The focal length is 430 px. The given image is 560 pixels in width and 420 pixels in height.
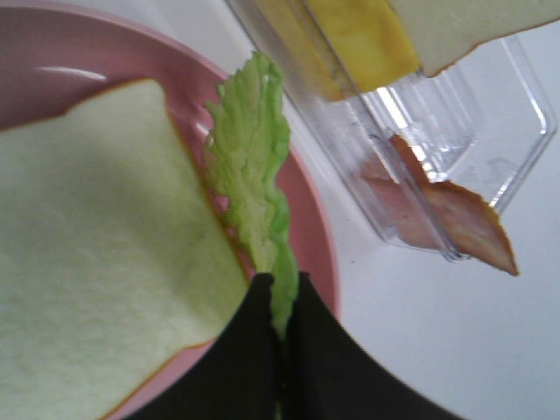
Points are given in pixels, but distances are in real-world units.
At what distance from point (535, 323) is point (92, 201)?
0.33m

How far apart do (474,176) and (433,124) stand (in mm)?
44

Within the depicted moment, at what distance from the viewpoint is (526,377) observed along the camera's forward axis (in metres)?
0.32

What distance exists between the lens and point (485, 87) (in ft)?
1.00

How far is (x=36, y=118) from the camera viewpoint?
153 mm

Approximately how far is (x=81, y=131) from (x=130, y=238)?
0.04 m

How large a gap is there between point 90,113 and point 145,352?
88 millimetres

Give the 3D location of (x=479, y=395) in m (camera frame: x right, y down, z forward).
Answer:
(0.133, 0.135, 0.288)

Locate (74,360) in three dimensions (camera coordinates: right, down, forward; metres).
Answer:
(-0.068, 0.056, 0.145)

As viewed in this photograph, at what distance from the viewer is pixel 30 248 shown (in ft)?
0.46

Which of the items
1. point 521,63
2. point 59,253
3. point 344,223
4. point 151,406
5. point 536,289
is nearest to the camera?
point 151,406

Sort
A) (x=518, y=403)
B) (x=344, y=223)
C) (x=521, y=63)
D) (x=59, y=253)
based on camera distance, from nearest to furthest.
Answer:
(x=59, y=253), (x=344, y=223), (x=521, y=63), (x=518, y=403)

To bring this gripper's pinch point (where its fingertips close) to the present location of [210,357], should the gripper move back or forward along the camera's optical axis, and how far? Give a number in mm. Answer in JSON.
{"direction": "back", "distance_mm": 43}

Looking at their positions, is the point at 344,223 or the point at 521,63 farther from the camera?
the point at 521,63

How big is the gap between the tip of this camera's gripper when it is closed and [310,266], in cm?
8.8

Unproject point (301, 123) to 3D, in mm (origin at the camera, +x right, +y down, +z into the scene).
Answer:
(13, -37, 236)

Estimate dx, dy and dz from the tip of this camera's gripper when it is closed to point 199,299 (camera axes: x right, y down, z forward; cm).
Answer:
(-3.0, 1.0, 4.6)

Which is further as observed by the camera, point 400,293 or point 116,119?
point 400,293

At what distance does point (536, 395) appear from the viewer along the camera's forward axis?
1.047 ft

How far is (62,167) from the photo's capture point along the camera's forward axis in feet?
0.48

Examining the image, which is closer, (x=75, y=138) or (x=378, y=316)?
(x=75, y=138)

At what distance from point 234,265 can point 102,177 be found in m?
0.06

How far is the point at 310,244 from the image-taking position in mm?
206

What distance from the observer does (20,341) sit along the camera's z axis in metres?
0.14

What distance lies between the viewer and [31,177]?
0.14 metres

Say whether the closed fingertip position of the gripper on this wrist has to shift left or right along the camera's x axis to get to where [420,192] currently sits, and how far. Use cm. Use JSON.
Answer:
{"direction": "right", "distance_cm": 6.7}

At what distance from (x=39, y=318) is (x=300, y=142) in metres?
0.15
